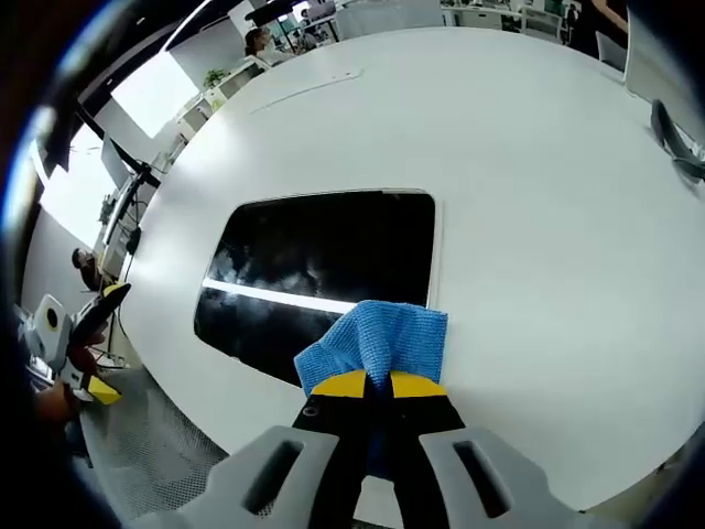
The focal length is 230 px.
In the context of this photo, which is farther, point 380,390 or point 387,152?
point 387,152

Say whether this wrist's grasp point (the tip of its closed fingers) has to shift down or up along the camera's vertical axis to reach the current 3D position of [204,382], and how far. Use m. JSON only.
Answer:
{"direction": "down", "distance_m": 0.062}

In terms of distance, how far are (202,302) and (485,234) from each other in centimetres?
27.7

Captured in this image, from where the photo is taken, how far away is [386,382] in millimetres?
98

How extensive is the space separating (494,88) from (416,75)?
131mm

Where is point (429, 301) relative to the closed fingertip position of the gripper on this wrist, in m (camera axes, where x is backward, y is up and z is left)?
(-0.011, 0.035, -0.028)

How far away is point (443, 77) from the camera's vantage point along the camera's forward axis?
0.850 feet

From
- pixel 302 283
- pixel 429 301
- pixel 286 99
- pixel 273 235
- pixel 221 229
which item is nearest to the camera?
pixel 429 301

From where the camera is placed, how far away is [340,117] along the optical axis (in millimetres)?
267

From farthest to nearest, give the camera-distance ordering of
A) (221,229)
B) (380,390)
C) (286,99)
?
(286,99) → (221,229) → (380,390)

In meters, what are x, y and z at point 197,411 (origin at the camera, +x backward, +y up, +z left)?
(-0.161, -0.153, 0.178)

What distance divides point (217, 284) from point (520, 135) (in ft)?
1.178

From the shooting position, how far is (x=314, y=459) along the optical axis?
4.5 cm

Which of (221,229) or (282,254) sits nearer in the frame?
(282,254)

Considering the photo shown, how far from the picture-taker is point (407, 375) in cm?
9.8

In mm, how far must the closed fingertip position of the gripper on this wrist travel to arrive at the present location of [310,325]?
60

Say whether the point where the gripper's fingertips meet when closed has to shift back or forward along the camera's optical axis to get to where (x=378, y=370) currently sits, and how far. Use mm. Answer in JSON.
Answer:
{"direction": "back", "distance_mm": 27}

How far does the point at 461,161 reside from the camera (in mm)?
182

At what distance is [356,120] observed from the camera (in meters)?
0.252

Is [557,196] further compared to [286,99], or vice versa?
[286,99]

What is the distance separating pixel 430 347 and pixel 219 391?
7.62 inches

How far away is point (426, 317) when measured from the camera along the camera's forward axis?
114 mm

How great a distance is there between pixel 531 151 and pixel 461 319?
185 millimetres

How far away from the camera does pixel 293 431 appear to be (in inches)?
2.21

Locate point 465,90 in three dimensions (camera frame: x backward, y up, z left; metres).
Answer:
(-0.230, 0.247, -0.139)

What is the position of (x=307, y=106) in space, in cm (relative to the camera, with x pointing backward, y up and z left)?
(-32.1, 28.0, 10.0)

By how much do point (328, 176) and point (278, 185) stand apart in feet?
0.219
